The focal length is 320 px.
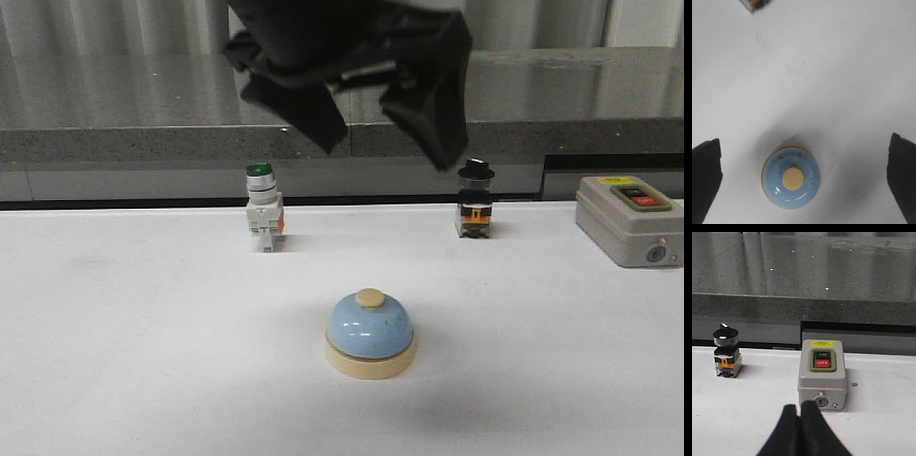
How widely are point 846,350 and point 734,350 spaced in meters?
0.194

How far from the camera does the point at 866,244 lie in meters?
0.928

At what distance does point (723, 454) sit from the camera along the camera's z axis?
0.335 metres

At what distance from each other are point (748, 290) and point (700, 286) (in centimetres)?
8.2

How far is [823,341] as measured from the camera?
0.457m

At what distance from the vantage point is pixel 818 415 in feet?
0.330

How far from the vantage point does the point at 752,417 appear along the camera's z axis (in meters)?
0.387

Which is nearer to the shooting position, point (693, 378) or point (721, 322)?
point (693, 378)

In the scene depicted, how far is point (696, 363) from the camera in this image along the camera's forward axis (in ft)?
1.627

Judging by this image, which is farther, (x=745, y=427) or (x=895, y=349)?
(x=895, y=349)

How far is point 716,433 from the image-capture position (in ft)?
1.189

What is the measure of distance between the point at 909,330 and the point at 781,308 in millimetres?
208

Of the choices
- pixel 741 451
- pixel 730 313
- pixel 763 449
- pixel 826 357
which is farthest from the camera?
pixel 730 313

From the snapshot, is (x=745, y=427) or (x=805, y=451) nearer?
(x=805, y=451)

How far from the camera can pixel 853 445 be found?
0.349 meters

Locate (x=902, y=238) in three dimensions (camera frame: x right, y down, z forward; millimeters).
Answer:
(317, -343, 1046)

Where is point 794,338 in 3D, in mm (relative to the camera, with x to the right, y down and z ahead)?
(-17, -9, 542)

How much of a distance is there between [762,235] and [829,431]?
1.071 metres

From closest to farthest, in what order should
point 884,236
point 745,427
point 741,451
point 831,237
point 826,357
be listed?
point 741,451 → point 745,427 → point 826,357 → point 831,237 → point 884,236

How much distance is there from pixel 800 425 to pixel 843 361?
0.320 m

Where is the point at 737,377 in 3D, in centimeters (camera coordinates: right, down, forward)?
(-9.7, 4.9, 46.4)

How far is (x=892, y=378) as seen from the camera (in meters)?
0.467

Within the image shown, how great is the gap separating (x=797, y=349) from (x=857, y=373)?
12.0 centimetres
